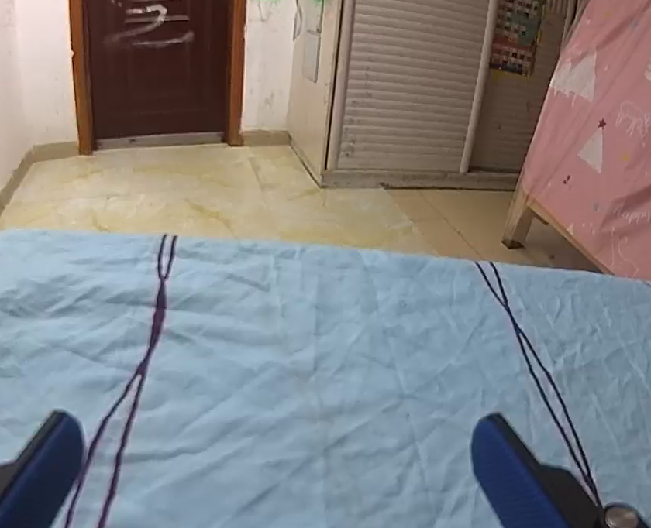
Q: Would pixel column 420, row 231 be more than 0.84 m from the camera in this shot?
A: Yes.
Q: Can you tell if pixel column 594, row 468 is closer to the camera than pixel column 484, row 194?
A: Yes.
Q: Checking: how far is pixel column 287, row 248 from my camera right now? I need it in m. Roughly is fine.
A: 0.3 m.
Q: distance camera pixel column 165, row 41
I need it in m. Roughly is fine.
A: 2.2 m.
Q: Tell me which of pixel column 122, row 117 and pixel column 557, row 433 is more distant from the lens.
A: Pixel column 122, row 117.
